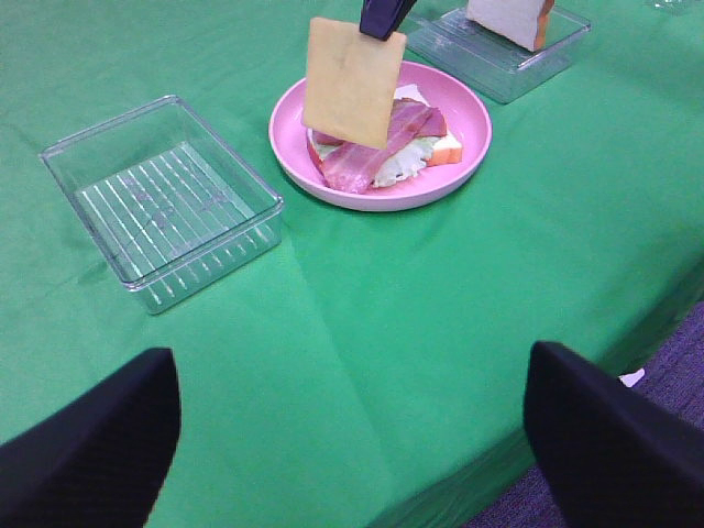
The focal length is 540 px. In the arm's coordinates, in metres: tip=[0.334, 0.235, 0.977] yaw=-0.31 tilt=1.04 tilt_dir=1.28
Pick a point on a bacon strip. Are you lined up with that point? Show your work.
Bacon strip: at (348, 169)
Going straight down, the gripper lands: below the picture
Error right in the picture ≈ -0.003 m
Error up in the picture ≈ 0.300 m
Picture right, in the arm's axes = (cos(yaw), sin(yaw)) = (cos(-0.31), sin(-0.31)) = (0.952, -0.305)
Picture up, in the arm's axes = (-sin(yaw), cos(yaw)) = (0.305, 0.952)
Move = error right · picture right + error up · picture up = -0.003 · (0.952, -0.305) + 0.300 · (0.305, 0.952) = (0.089, 0.287) m
Goal = tip + move = (0.334, 0.235) + (0.089, 0.287) = (0.423, 0.522) m
Distance to move = √(0.089² + 0.287²) = 0.300 m
Lined up (within 0.02 m)? 0.300 ≥ 0.02, so no
